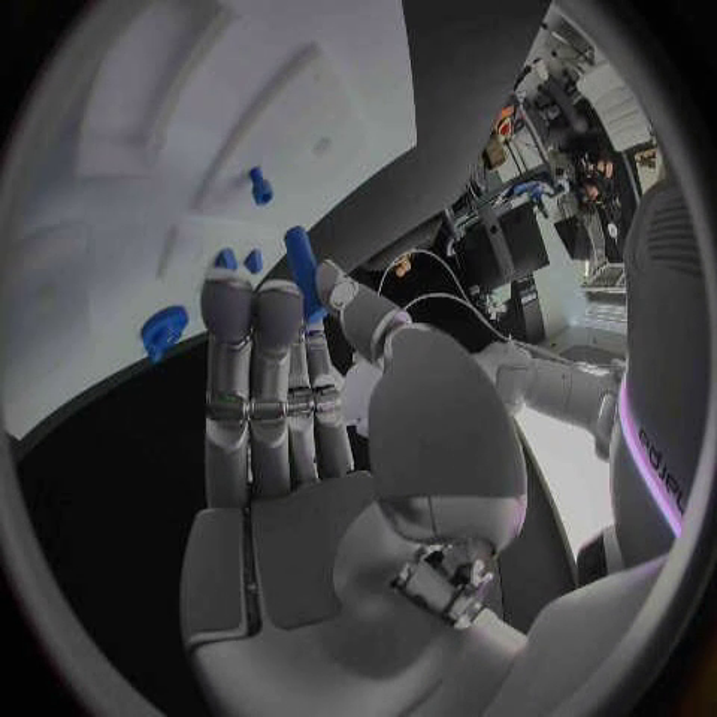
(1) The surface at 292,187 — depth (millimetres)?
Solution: The camera is 144 millimetres from the surface at 292,187.
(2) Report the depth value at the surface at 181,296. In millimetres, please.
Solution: Its depth is about 166 millimetres.
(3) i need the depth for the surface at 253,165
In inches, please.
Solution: I'd estimate 3.9 inches.
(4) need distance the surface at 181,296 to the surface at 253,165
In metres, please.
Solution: They're about 0.145 metres apart.
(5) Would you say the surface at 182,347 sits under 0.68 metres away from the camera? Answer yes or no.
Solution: yes
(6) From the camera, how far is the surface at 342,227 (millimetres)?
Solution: Around 299 millimetres.
